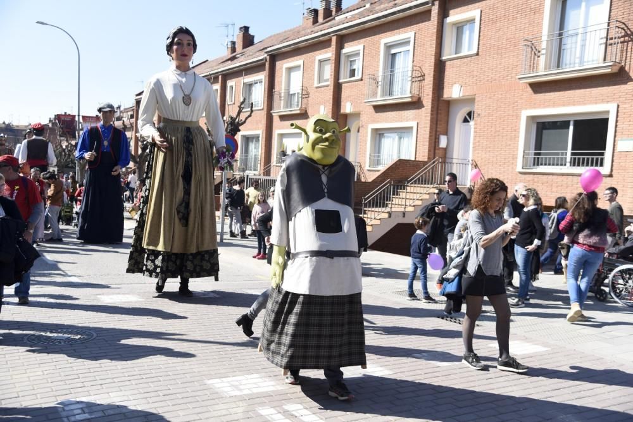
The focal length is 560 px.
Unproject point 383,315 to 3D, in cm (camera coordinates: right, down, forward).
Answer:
(83, 129, 696)

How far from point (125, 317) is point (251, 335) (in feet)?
4.88

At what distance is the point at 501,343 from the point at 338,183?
87.7 inches

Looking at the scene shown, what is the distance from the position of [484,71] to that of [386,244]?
641cm

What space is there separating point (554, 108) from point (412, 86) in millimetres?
5707

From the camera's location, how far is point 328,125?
4.25m

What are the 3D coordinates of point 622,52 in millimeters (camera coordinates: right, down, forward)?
(7579, -3919, 13930)

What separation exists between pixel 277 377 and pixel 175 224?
2.74 metres

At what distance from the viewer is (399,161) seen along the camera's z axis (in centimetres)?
1872

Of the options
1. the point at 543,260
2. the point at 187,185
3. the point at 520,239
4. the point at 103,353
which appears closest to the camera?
the point at 103,353

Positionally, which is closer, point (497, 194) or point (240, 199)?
point (497, 194)

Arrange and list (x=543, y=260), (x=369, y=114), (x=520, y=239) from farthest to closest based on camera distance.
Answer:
(x=369, y=114)
(x=543, y=260)
(x=520, y=239)

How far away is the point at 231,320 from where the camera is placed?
6176mm

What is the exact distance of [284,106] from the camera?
27.4 metres

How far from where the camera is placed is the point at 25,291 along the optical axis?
250 inches

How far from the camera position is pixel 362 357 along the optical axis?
4203 millimetres

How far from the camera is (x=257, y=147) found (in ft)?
99.0

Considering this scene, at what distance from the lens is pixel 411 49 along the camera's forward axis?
66.2 feet

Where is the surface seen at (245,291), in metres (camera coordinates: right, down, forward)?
(-0.98, 1.13, 7.84)

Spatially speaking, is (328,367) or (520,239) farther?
(520,239)

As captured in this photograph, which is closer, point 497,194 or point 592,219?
point 497,194

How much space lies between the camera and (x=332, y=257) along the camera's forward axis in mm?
4102

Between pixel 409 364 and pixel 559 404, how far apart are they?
1.28 m
